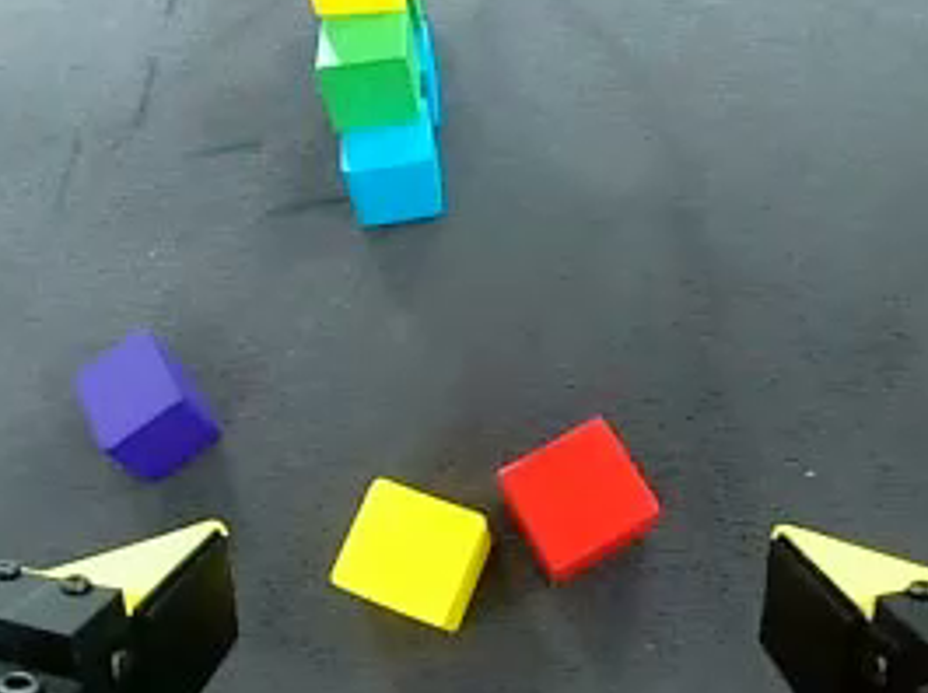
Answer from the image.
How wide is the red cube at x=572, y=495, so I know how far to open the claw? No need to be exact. 34 mm.
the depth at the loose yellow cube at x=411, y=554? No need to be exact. 172 mm.
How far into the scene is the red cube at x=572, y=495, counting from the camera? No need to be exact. 178 mm.
